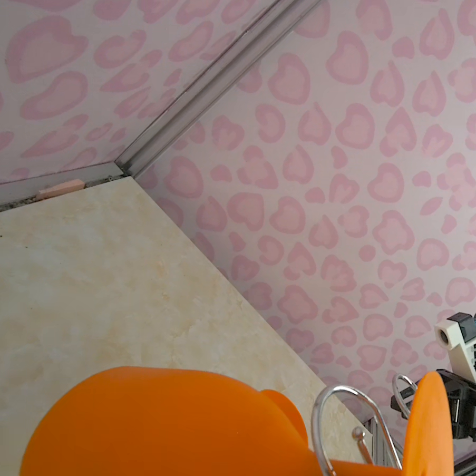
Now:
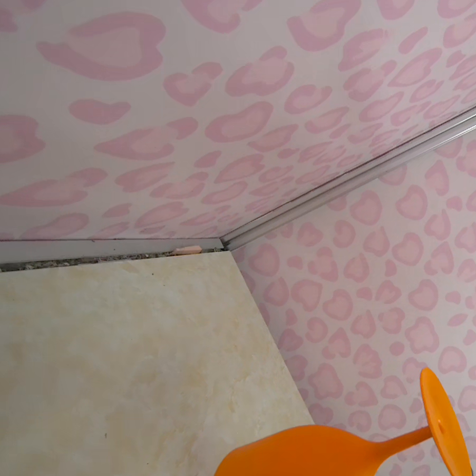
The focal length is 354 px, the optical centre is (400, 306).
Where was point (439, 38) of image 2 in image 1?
out of view
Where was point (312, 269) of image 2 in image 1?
[244, 178]
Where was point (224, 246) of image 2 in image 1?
[124, 171]
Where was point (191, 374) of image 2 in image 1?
[103, 348]
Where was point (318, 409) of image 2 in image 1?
[297, 334]
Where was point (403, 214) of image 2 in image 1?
[339, 79]
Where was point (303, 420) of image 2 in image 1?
[279, 352]
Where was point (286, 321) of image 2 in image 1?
[233, 247]
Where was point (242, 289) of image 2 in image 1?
[161, 221]
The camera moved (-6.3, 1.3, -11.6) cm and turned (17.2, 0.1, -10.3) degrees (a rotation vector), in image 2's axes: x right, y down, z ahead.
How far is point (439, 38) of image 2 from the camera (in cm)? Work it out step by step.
Match in image 1: out of view, so can't triangulate
Estimated depth ≈ 41.5 cm
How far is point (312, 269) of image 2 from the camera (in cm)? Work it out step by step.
Match in image 1: (244, 178)
Lens distortion: small, but non-square pixels can throw off triangulation
Estimated depth ≈ 83.2 cm
